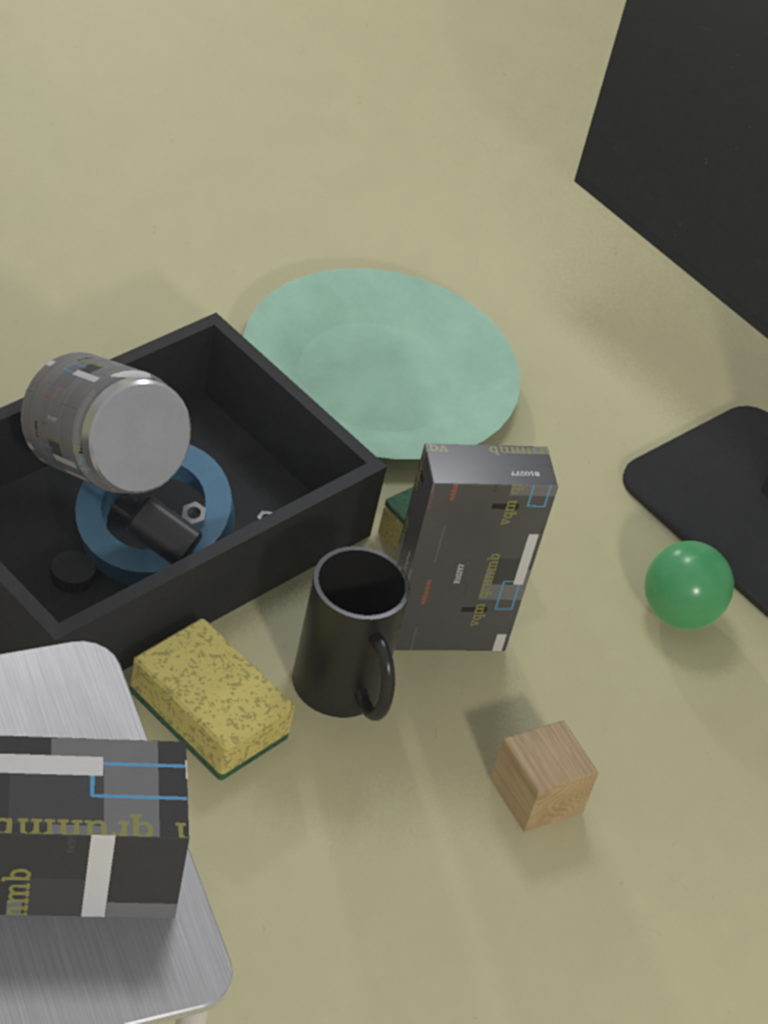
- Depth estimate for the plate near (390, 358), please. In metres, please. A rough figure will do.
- That's 1.8 metres.
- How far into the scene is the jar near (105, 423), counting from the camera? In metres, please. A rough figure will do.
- It's 1.5 metres away.
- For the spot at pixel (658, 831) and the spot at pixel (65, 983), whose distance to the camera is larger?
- the spot at pixel (658, 831)
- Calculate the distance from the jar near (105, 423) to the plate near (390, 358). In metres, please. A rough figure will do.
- About 0.4 metres.
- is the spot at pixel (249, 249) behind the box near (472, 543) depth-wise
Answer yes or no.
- Yes
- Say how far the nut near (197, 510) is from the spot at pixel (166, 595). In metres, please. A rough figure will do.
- Looks like 0.1 metres.
